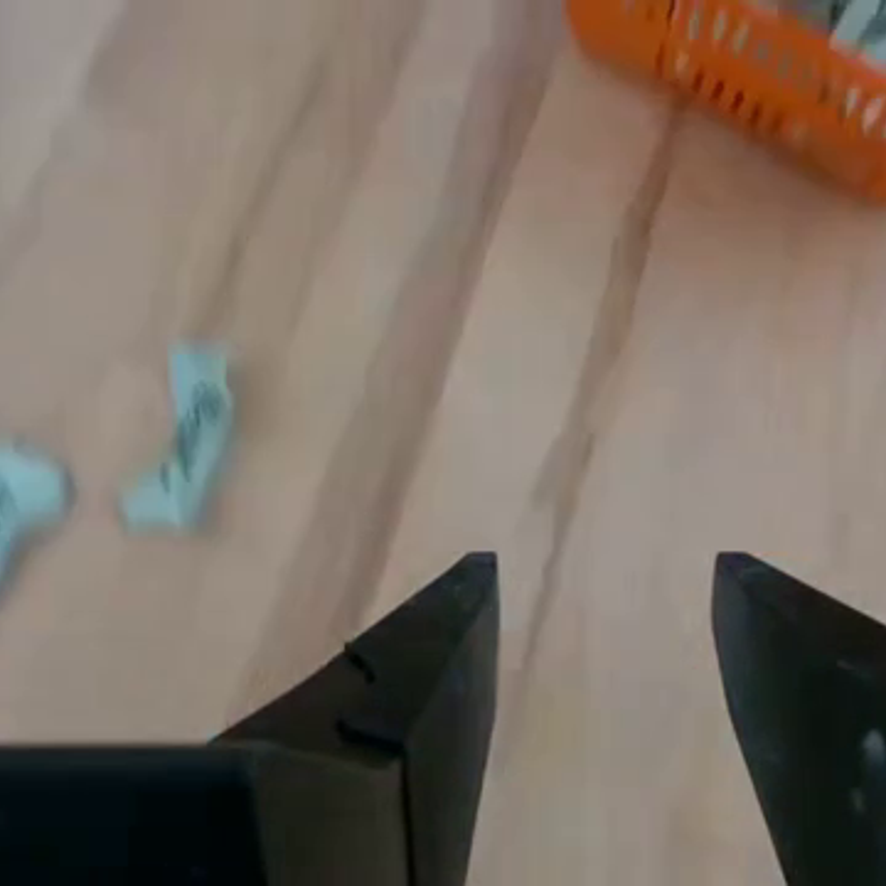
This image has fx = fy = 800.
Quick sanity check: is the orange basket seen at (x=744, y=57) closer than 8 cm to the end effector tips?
no
